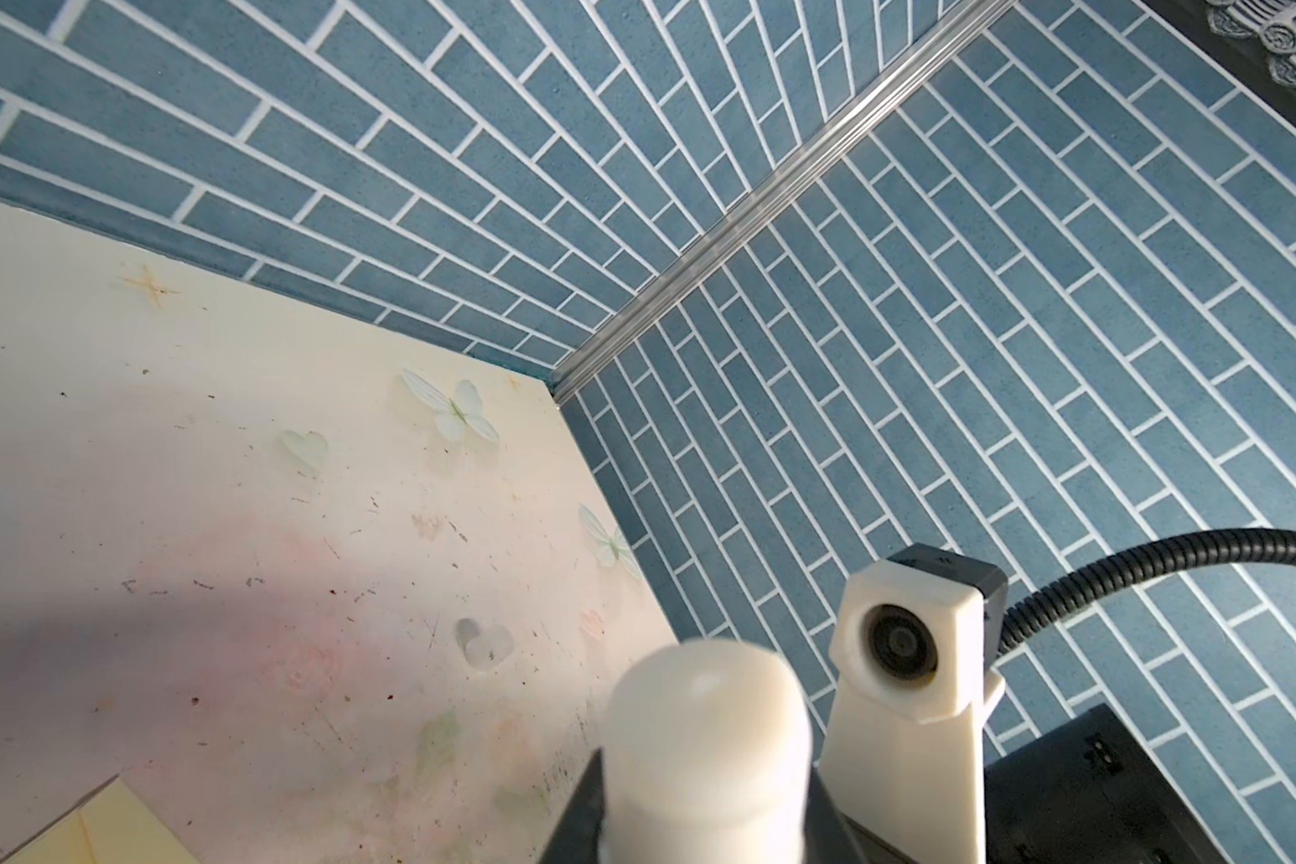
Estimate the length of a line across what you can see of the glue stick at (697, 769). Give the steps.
Real size ≈ 2.3 cm
Opposite edges: (603, 767), (809, 773)
Size in the image = √((809 − 603)² + (773 − 767)²) = 206 px
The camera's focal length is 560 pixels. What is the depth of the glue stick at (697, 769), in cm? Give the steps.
Depth = focal length × real size / size in the image = 560 × 2.3 / 206 = 6.3 cm
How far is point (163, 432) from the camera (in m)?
0.336
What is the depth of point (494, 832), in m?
0.362
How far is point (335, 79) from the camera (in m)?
0.397
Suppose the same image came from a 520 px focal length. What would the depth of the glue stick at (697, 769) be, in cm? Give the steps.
Depth = focal length × real size / size in the image = 520 × 2.3 / 206 = 5.8 cm
